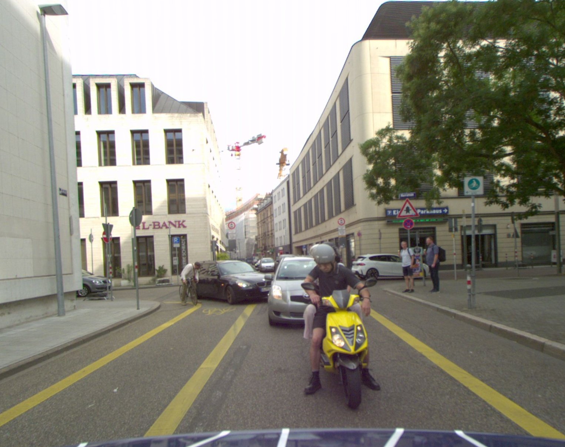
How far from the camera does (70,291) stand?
33.9 ft

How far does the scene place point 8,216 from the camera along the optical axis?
26.9 feet

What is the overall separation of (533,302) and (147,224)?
23.2 m

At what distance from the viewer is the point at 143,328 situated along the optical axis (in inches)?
337

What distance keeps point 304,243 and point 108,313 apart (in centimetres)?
4536

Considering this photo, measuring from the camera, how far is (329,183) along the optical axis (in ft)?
126

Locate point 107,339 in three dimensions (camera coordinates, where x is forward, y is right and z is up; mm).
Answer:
(7572, -4005, -2674)

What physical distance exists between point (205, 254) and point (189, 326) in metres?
16.8

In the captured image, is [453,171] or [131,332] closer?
[131,332]

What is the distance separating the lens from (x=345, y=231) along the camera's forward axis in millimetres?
26836

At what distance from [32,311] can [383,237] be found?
2227cm

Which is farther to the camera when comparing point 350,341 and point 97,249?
point 97,249

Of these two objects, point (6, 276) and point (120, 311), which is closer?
point (6, 276)

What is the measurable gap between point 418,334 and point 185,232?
68.4ft

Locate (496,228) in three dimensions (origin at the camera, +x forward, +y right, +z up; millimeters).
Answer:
(26537, 16949, -486)

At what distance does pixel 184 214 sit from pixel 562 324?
22.8 metres

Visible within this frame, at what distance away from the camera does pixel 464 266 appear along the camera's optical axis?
2592cm

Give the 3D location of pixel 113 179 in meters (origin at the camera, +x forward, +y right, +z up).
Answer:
(24.95, -12.12, 3.06)

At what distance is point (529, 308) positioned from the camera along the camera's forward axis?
772cm

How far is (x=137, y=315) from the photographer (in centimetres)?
1023

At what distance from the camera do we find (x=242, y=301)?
34.3 feet

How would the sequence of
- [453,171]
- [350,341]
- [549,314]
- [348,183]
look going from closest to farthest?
[350,341], [549,314], [453,171], [348,183]

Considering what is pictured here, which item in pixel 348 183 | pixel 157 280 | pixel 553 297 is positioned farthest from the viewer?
pixel 348 183
